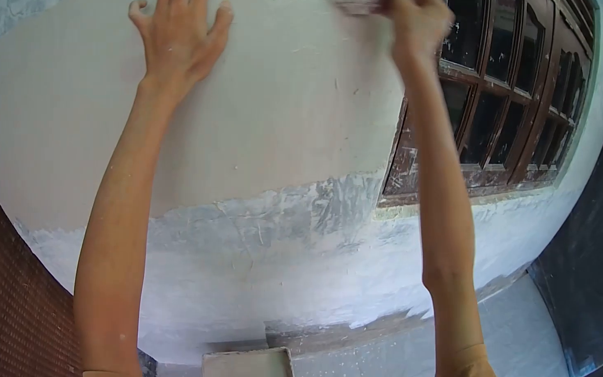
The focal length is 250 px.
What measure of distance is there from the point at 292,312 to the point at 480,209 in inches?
25.82

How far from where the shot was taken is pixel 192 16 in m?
0.191

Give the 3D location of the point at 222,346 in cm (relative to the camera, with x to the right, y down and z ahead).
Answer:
(-33.5, 70.9, 92.3)

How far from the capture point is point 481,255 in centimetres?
82.2

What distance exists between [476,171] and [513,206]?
327mm

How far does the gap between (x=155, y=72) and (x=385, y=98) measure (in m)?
0.304

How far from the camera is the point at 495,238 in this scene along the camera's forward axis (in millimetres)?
742

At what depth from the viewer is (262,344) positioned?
3.036 ft

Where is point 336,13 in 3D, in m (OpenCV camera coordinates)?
(0.049, -0.216, 0.255)

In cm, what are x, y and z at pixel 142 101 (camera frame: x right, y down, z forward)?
(-14.5, -8.2, 19.0)

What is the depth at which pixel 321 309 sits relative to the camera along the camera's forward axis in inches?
30.21

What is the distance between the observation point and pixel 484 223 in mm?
655

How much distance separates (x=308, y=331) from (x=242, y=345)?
310 millimetres

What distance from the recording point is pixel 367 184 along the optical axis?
17.36 inches

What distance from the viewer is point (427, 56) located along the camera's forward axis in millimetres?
205

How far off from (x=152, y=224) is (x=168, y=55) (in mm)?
323

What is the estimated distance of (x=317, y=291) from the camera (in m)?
0.668
